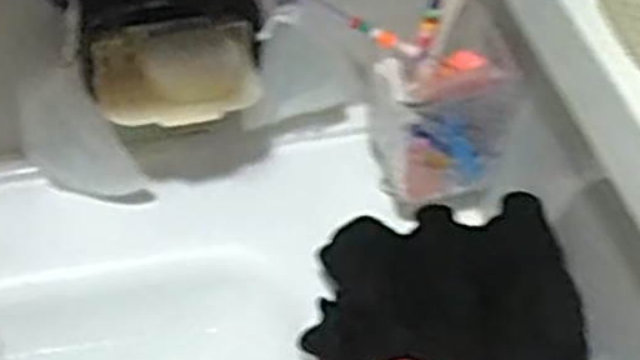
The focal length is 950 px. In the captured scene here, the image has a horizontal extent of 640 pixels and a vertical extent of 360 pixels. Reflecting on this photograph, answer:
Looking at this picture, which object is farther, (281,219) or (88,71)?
(281,219)

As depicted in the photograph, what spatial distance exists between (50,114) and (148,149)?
97 millimetres

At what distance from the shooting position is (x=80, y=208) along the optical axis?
0.74 meters

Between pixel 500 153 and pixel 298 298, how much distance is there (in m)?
0.19

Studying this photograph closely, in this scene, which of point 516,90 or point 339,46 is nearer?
point 516,90

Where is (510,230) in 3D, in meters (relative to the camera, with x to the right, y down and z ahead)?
(0.119, 0.032, 0.607)

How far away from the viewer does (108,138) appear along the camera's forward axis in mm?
699

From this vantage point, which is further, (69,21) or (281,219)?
(281,219)

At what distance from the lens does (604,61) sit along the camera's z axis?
525 millimetres

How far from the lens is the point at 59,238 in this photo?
2.409 feet

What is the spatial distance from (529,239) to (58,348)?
1.221 ft

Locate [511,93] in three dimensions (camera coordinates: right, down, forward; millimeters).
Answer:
(129, -58, 666)

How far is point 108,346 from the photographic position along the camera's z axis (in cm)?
74.0

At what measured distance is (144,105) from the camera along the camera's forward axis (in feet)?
2.16

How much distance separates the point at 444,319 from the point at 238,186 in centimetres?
22.7

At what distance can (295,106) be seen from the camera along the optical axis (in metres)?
0.76

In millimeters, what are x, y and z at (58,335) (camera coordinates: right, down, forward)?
(-206, 122, 731)

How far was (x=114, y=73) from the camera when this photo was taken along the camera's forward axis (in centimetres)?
67.2

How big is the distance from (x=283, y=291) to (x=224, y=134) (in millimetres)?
140

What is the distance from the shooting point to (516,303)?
585 millimetres

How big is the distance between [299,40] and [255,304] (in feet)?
0.68
